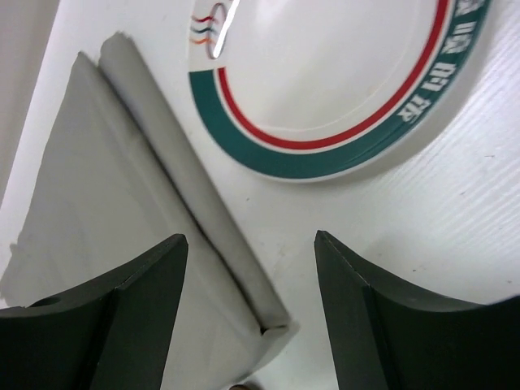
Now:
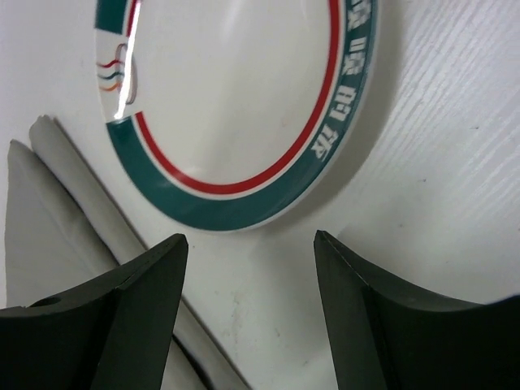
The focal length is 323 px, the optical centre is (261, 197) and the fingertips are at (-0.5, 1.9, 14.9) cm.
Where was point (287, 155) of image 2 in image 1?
[368, 119]
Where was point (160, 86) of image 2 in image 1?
[247, 48]
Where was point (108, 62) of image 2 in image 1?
[202, 18]
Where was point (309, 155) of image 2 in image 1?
[395, 120]
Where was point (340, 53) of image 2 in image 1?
[443, 35]
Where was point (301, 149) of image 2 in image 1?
[387, 114]
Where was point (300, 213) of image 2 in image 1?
[366, 173]
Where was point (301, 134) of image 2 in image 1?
[389, 100]
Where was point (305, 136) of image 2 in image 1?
[392, 103]
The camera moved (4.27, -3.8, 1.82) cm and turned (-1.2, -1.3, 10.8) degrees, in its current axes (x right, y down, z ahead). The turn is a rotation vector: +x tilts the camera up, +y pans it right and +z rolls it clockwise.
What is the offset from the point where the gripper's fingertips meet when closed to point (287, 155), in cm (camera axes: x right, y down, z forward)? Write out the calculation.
Same point in image 1: (368, 119)
Lens distortion: small
Without the rotation = (368, 119) rotated by (1.2, 1.3, -10.8) degrees = (359, 92)
Parallax in x = 359 − 287 = 72 px
Pixels from centre = 359 − 261 = 98 px
Depth = (focal length × move right − pixels from centre × move ahead) / parallax = (323 × 4.27 − 98 × 1.82) / 72 = (1379.21 − 178.36) / 72 = 1200.85 / 72 = 16.7 cm
Right of the camera = (x − centre x) × depth / focal length = (287 − 261) × 16.7 / 323 = 1.3 cm
Down from the camera = (y − centre y) × depth / focal length = (155 − 197) × 16.7 / 323 = -2.2 cm
From the fingertips = (right, down, depth) − fingertips = (1.3, -2.2, 16.7) − (-0.5, 1.9, 14.9) = (1.8, -4.1, 1.8) cm
Between the fingers? no
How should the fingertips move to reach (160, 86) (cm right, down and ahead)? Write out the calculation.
Same point in image 1: (247, 48)
Lens distortion: small
Without the rotation = (247, 48) rotated by (1.2, 1.3, -10.8) degrees = (226, 45)
Parallax in x = 226 − 160 = 66 px
Pixels from centre = 226 − 261 = -35 px
Depth = (focal length × move right − pixels from centre × move ahead) / parallax = (323 × 4.27 − (-35) × 1.82) / 66 = (1379.21 − (-63.7)) / 66 = 1442.91 / 66 = 21.9 cm
Right of the camera = (x − centre x) × depth / focal length = (160 − 261) × 21.9 / 323 = -6.8 cm
Down from the camera = (y − centre y) × depth / focal length = (86 − 197) × 21.9 / 323 = -7.5 cm
From the fingertips = (right, down, depth) − fingertips = (-6.8, -7.5, 21.9) − (-0.5, 1.9, 14.9) = (-6.3, -9.4, 7.0) cm
Between the fingers? no
